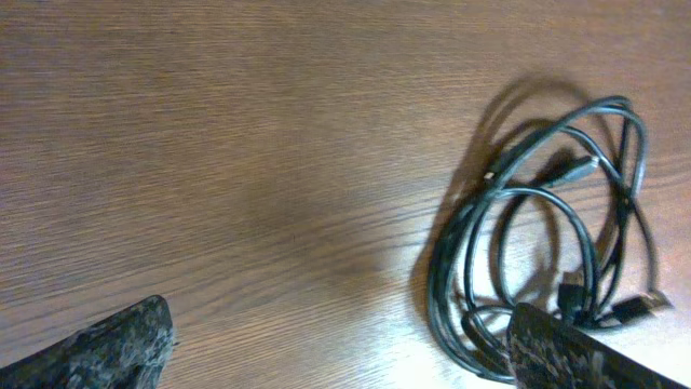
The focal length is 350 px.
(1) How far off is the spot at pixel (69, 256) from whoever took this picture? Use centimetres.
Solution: 16.0 cm
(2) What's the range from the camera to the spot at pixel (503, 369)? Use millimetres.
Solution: 257 mm
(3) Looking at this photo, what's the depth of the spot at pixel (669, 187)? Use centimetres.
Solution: 32.5 cm
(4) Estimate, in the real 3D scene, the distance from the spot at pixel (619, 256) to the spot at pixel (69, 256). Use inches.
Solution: 15.4 in
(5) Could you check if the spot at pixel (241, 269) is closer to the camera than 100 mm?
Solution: no
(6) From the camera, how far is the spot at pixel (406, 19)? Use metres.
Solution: 0.213 m
